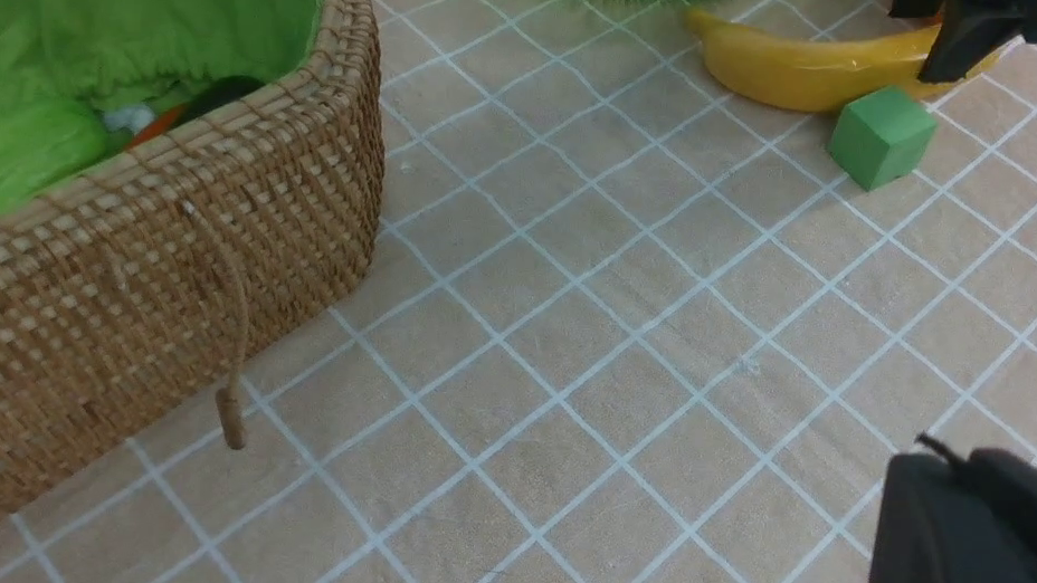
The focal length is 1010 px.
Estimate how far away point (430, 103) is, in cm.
55.4
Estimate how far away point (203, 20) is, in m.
0.46
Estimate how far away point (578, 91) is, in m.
0.57
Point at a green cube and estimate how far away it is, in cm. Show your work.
Position in the image: (882, 134)
Edge pixels: (846, 171), (916, 101)
Span in pixels = sqrt((916 - 846)^2 + (171 - 101)^2) = 99 px
Physical span ≈ 5.0 cm
Distance from the camera = focal length * physical span / span in pixels = 1010 * 5.0 / 99 = 51.0 cm
